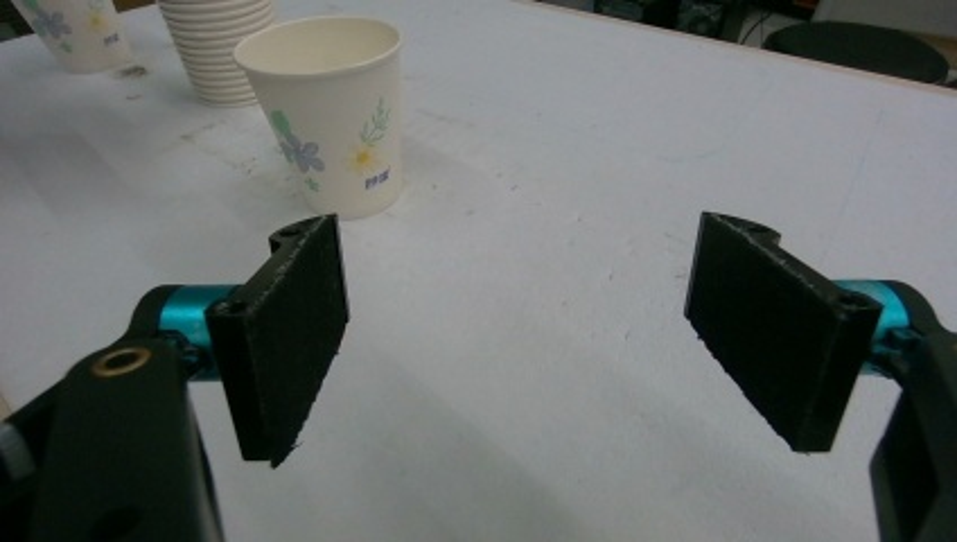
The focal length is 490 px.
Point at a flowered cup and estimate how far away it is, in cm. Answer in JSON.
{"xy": [328, 111], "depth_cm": 20.7}
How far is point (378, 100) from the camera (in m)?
0.215
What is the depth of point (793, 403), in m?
0.081
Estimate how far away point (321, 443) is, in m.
0.166
